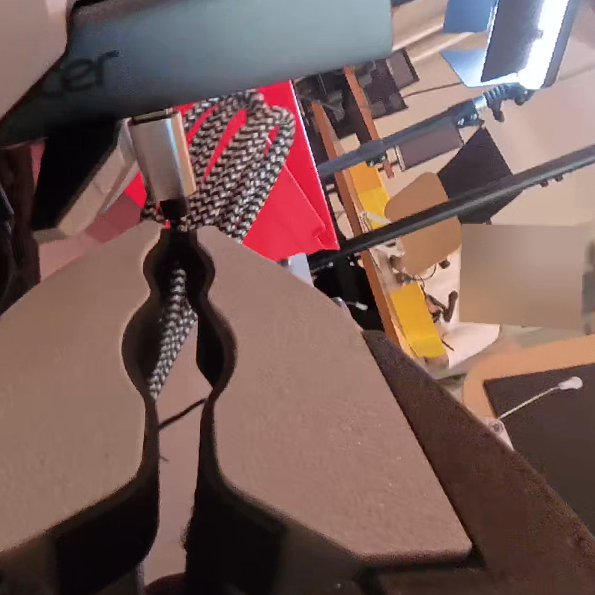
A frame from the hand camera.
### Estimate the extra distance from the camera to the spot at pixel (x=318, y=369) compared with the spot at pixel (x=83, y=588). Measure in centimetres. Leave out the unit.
2.1

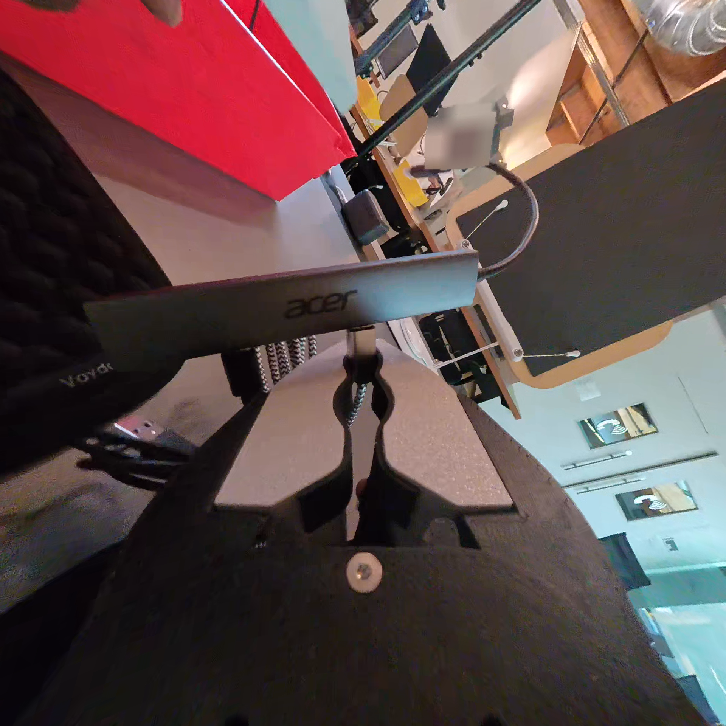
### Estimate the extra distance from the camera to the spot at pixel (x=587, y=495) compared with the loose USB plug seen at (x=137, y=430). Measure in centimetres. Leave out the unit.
422.2

